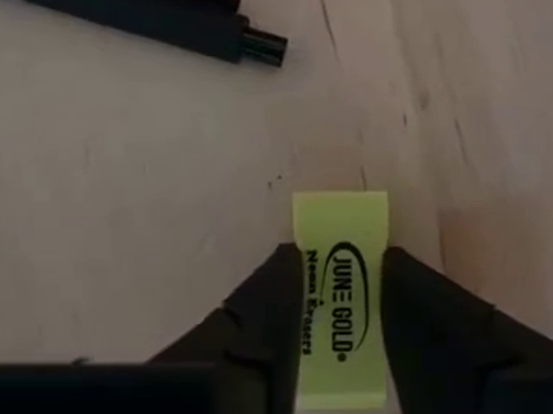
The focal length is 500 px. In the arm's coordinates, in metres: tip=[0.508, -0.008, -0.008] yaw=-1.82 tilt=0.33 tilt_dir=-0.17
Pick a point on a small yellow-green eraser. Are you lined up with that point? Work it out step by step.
Small yellow-green eraser: at (340, 216)
Spot straight below the gripper: (350, 274)
Offset right in the picture ≈ -0.002 m
Offset up in the picture ≈ 0.014 m
Picture right, in the arm's axes = (cos(yaw), sin(yaw)) = (cos(-1.82), sin(-1.82)) = (-0.247, -0.969)
Picture up, in the arm's axes = (-sin(yaw), cos(yaw)) = (0.969, -0.247)
Move = offset right × picture right + offset up × picture up = -0.002 × (-0.247, -0.969) + 0.014 × (0.969, -0.247) = (0.014, -0.002) m
Target = tip + move = (0.508, -0.008) + (0.014, -0.002) = (0.522, -0.010) m
Distance to move = √(0.014² + (-0.002)²) = 0.014 m
Lined up (within 0.02 m)? 0.014 < 0.02, so yes
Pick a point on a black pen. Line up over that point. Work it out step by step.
Black pen: at (137, 0)
Spot straight below the gripper: (350, 274)
Offset right in the picture ≈ -0.041 m
Offset up in the picture ≈ 0.055 m
Picture right, in the arm's axes = (cos(yaw), sin(yaw)) = (cos(-1.82), sin(-1.82)) = (-0.247, -0.969)
Picture up, in the arm's axes = (-sin(yaw), cos(yaw)) = (0.969, -0.247)
Move = offset right × picture right + offset up × picture up = -0.041 × (-0.247, -0.969) + 0.055 × (0.969, -0.247) = (0.063, 0.026) m
Target = tip + move = (0.508, -0.008) + (0.063, 0.026) = (0.571, 0.018) m
Distance to move = √(0.063² + 0.026²) = 0.068 m
Already lined up (within 0.02 m)? 0.068 ≥ 0.02, so no
